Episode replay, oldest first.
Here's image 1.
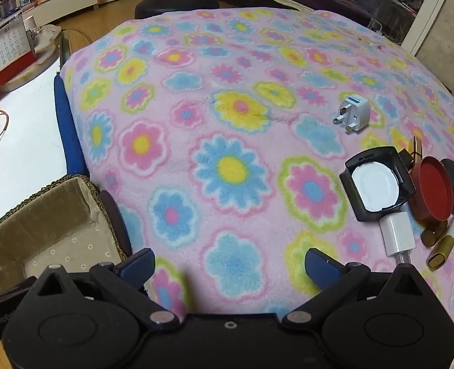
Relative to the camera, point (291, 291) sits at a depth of seventeen centimetres.
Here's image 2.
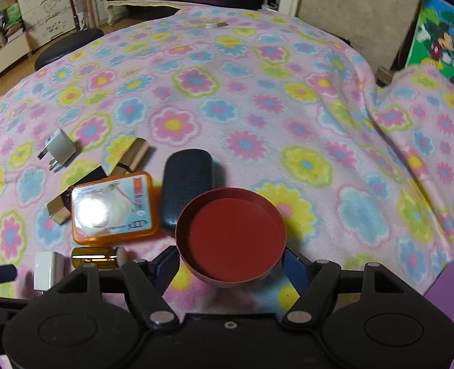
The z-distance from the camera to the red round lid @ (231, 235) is fourteen centimetres.
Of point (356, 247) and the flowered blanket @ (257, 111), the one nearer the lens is point (356, 247).
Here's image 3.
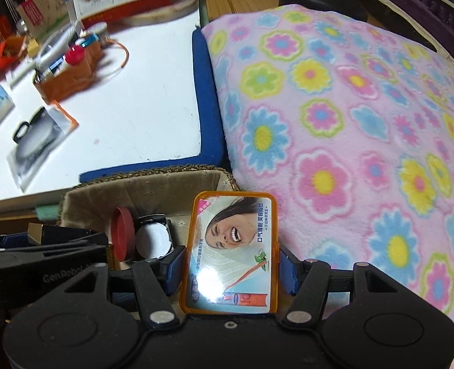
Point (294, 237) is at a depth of twenty centimetres.
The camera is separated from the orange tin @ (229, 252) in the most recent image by twelve centimetres.
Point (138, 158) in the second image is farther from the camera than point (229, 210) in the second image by nine centimetres.
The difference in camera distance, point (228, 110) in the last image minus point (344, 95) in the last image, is seven centimetres.
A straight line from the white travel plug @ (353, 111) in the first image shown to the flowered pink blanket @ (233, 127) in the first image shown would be fifteen centimetres long.
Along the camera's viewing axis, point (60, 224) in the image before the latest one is twenty centimetres out.
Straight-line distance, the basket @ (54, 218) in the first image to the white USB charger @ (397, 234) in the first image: forty-two centimetres.
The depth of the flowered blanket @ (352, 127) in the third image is twenty-two centimetres.
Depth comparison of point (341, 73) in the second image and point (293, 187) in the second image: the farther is point (341, 73) in the second image.
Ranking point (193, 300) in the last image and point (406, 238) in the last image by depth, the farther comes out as point (406, 238) in the last image.
